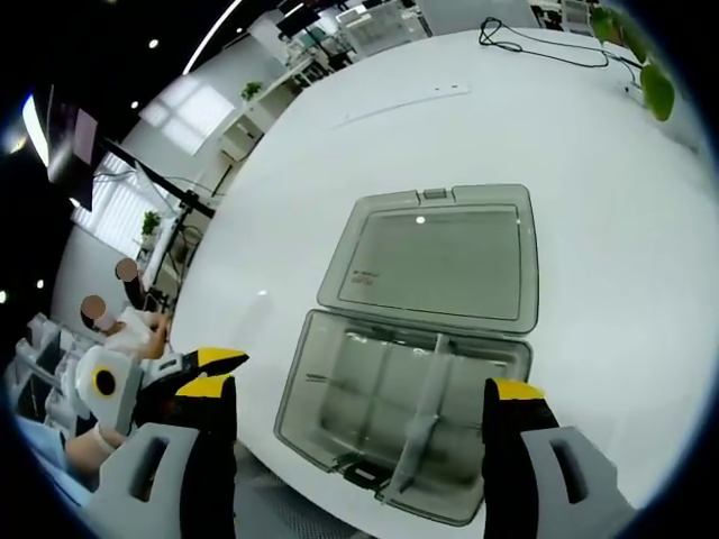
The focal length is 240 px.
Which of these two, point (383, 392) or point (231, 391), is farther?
point (383, 392)

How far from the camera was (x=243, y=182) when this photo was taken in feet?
2.039

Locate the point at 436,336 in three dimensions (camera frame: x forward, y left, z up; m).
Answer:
(0.152, -0.051, -0.042)

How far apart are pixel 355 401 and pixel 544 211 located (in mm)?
236

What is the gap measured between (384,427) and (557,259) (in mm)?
193

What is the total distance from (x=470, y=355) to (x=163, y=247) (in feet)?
2.916

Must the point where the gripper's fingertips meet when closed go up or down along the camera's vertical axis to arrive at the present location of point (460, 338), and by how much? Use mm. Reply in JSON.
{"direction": "up", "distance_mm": 22}

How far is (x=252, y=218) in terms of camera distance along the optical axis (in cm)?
45.0

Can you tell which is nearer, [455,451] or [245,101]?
[455,451]

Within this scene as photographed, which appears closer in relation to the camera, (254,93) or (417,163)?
(417,163)

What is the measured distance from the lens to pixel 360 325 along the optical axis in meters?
0.190

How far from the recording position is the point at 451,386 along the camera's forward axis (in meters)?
0.151

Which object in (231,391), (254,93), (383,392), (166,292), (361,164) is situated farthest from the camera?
(254,93)

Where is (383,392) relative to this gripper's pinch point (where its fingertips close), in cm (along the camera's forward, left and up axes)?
(5.1, -1.5, -3.4)

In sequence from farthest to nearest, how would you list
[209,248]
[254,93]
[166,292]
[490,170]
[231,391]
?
1. [254,93]
2. [166,292]
3. [209,248]
4. [490,170]
5. [231,391]

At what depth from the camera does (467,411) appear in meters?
0.136

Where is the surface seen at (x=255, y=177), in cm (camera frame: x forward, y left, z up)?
(56.7, 28.7, 26.6)

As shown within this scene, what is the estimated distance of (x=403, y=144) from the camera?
0.957 feet

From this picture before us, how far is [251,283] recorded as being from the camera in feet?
1.136

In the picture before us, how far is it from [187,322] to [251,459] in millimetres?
403

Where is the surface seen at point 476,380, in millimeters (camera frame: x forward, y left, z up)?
(143, -83, -75)

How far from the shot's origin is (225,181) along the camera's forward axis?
12.693ft

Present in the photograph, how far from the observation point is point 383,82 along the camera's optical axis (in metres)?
0.446

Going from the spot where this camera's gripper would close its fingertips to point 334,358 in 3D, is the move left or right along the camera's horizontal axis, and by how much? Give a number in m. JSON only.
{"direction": "left", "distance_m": 0.029}

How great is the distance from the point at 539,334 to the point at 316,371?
0.183 m

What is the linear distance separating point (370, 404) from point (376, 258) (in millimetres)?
124

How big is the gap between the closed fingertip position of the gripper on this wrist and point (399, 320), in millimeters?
48
